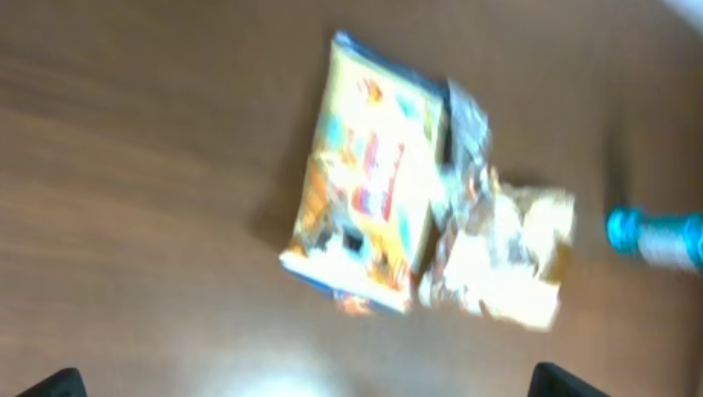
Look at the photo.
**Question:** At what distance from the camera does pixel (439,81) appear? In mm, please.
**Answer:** 549 mm

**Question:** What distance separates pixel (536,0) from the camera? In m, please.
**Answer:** 0.631 m

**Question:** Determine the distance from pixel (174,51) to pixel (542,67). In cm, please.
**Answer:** 45.4 cm

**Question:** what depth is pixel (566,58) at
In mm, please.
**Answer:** 666 mm

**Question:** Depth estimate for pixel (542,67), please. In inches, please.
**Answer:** 25.2 in

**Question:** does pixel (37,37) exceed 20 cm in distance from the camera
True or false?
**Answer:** True

